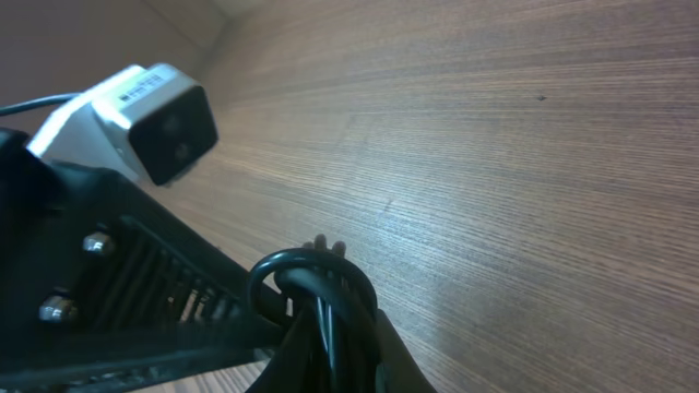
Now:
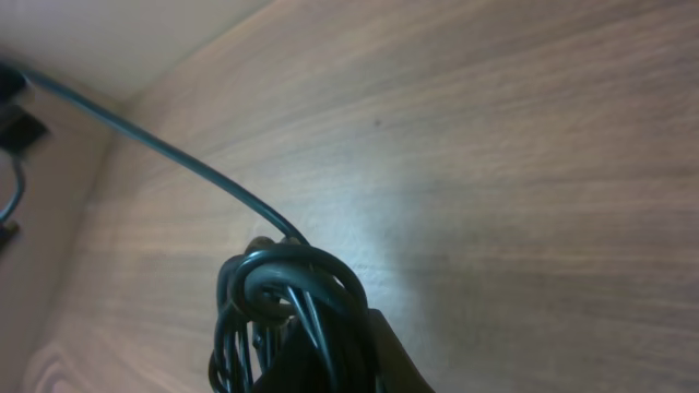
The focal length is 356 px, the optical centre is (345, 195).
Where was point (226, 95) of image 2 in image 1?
[349, 31]
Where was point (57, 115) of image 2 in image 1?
[169, 14]
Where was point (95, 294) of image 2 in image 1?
[169, 193]
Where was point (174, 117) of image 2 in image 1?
[283, 42]
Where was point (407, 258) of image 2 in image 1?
[547, 253]
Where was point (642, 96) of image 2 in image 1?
out of view
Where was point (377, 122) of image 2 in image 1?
[538, 97]
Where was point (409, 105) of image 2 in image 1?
[588, 86]
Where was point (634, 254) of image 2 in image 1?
out of view
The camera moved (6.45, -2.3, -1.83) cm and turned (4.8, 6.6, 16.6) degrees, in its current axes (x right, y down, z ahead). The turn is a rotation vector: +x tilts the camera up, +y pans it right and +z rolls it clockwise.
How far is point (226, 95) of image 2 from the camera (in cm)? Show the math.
Match in image 1: (349, 31)
Lens distortion: small
Without the rotation = (349, 31) rotated by (-4.8, -6.6, -16.6) degrees = (267, 75)
Shift in x = 267 − 226 = 41 px
Pixels from centre = 267 − 345 = -78 px
Depth = (focal length × move right − pixels from centre × move ahead) ÷ shift = (356 × 6.45 − (-78) × (-1.83)) ÷ 41 = (2296.2 − 142.74) ÷ 41 = 2153.46 ÷ 41 = 52.5 cm
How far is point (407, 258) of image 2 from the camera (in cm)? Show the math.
Match in image 1: (547, 253)
Lens distortion: small
Without the rotation = (547, 253) rotated by (-4.8, -6.6, -16.6) degrees = (510, 227)
Shift in x = 510 − 407 = 103 px
Pixels from centre = 510 − 345 = 165 px
Depth = (focal length × move right − pixels from centre × move ahead) ÷ shift = (356 × 6.45 − 165 × (-1.83)) ÷ 103 = (2296.2 − (-301.95)) ÷ 103 = 2598.15 ÷ 103 = 25.2 cm
